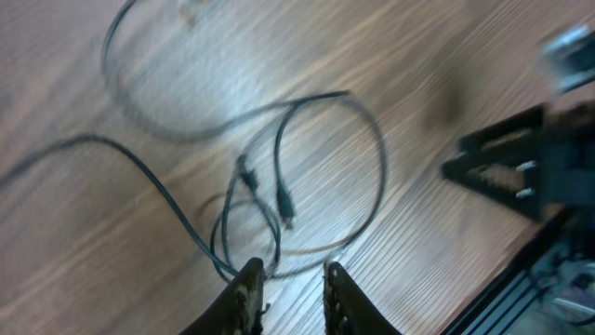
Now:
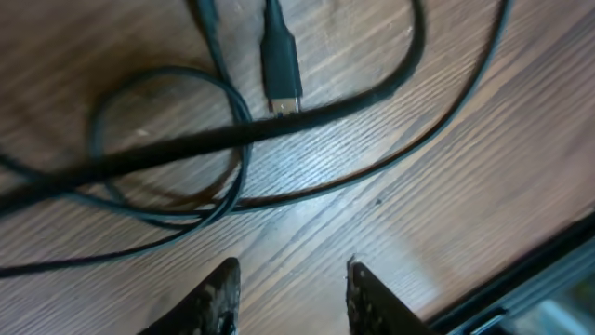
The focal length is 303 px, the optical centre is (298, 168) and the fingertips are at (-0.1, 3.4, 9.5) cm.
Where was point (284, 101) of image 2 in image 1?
[290, 218]
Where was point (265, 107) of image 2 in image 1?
[281, 220]
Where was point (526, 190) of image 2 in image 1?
[445, 255]
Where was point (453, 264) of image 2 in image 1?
[414, 313]
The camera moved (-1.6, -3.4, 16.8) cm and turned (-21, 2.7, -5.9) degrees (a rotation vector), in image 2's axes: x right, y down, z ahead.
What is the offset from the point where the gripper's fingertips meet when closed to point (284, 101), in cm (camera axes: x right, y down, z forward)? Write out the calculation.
Same point in image 1: (290, 218)
Lens distortion: small
Corrected for the turn = (290, 218) rotated by (21, -2.7, 5.9) degrees = (276, 104)
Shift in x = 276 - 284 = -8 px, too small to triangulate
Depth ≈ 13.1 cm
Right of the camera = (x - centre x) * depth / focal length = (284 - 298) * 13.1 / 303 = -0.6 cm
Down from the camera = (y - centre y) * depth / focal length = (101 - 168) * 13.1 / 303 = -2.9 cm
Offset = (right, down, depth) - fingertips = (-0.6, -2.9, 13.1) - (-0.1, 3.4, 9.5) = (-0.5, -6.3, 3.6) cm
Would closing now pinch that exact spot? no
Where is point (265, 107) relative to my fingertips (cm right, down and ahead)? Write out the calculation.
Same point in image 1: (281, 220)
Lens distortion: small
Corrected for the turn = (281, 220) rotated by (21, -2.7, 5.9) degrees = (267, 105)
Shift in x = 267 - 265 = 2 px, too small to triangulate
Depth ≈ 13.9 cm
Right of the camera = (x - centre x) * depth / focal length = (265 - 298) * 13.9 / 303 = -1.5 cm
Down from the camera = (y - centre y) * depth / focal length = (107 - 168) * 13.9 / 303 = -2.8 cm
Offset = (right, down, depth) - fingertips = (-1.5, -2.8, 13.9) - (-0.1, 3.4, 9.5) = (-1.4, -6.2, 4.4) cm
Would closing now pinch that exact spot? no
